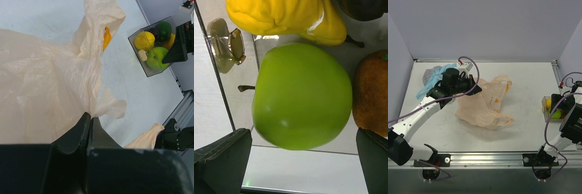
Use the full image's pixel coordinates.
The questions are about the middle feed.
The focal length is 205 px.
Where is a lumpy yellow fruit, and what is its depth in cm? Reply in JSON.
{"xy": [279, 6], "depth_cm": 10.2}
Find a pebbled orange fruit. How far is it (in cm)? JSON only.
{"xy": [385, 91], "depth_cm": 13.4}
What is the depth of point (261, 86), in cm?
13.1
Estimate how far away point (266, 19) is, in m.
0.11
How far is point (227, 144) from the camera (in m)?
0.11
